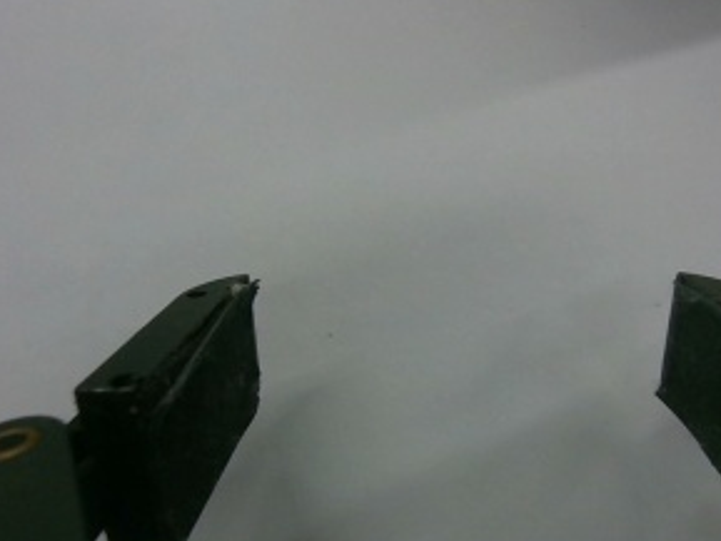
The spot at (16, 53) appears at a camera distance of 18.6cm.
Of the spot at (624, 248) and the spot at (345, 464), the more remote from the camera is the spot at (624, 248).
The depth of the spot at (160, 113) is 16.7cm.
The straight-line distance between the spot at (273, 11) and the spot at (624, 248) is 14.7cm.
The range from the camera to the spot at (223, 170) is 15.2cm.
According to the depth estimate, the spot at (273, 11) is 19.7cm from the camera.
